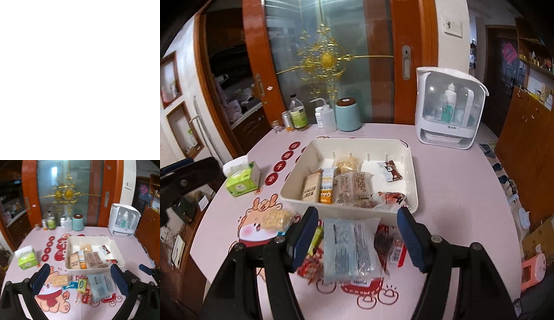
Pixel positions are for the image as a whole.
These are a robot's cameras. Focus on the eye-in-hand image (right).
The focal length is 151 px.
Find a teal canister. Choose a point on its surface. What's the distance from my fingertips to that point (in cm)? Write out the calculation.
Where the fingertips would meet: at (358, 211), depth ≈ 12.9 cm
Teal canister: at (348, 114), depth ≈ 60.7 cm
Forward = object depth − fingertip depth = 60.7 − 12.9 = 47.8 cm
Right of the fingertips ≈ -3.8 cm
Down from the fingertips ≈ -26.8 cm
Distance = √(forward² + right² + down²) = √(47.8² + (-3.8)² + (-26.8)²) = 54.9 cm
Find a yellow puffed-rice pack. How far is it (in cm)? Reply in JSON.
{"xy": [276, 220], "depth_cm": 32.1}
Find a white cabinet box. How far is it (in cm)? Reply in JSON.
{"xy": [448, 110], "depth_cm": 44.6}
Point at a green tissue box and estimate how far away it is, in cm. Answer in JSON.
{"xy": [241, 181], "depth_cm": 40.6}
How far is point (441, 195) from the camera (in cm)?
37.9
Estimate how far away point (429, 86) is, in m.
0.406
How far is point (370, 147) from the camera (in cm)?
46.8
